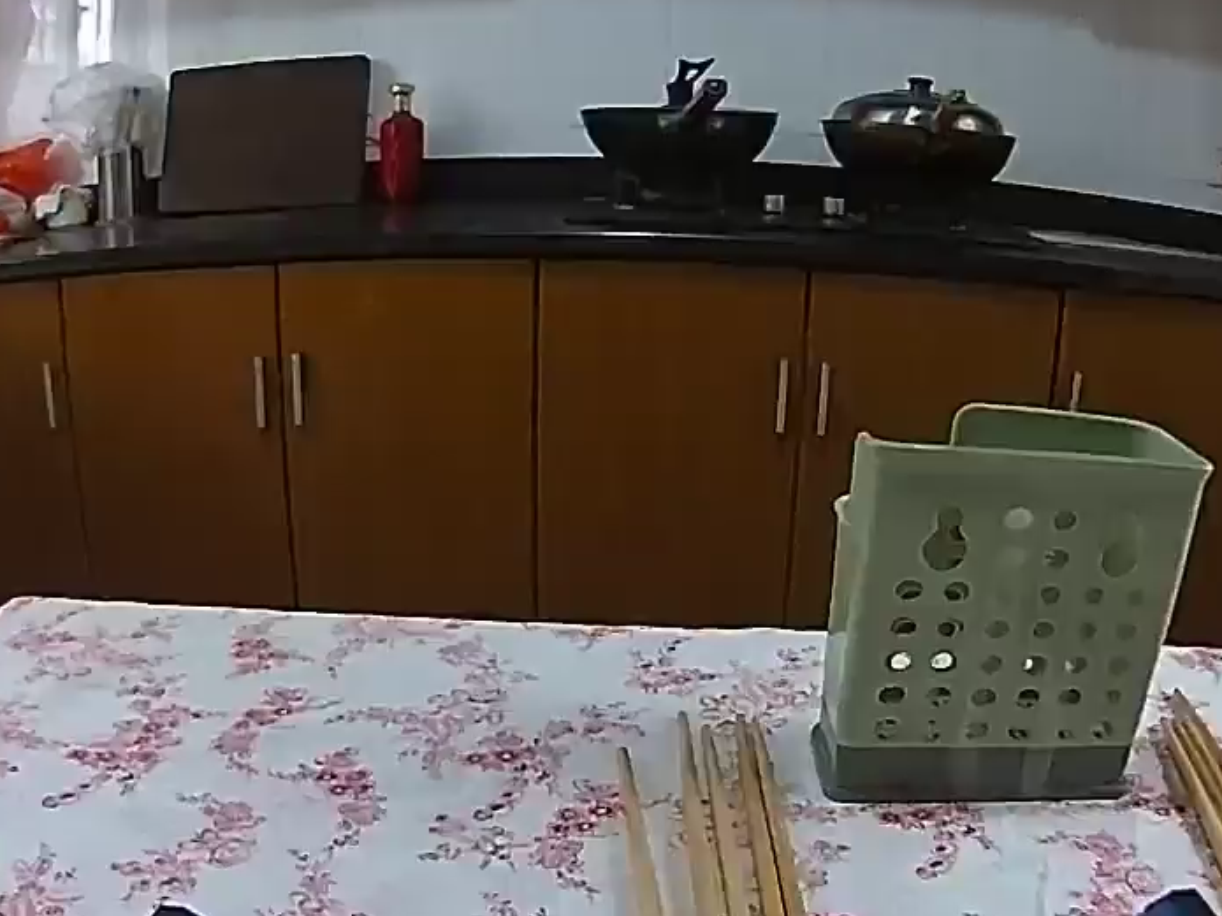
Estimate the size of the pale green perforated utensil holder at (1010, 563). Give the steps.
Real span ≈ 15.7 cm
Opposite edges: (989, 801), (1033, 410)
Apparent span = sqrt((1033 - 989)^2 + (801 - 410)^2) = 393 px
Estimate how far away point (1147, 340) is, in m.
1.500
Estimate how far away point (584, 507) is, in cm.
159.1
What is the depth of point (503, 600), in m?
1.648
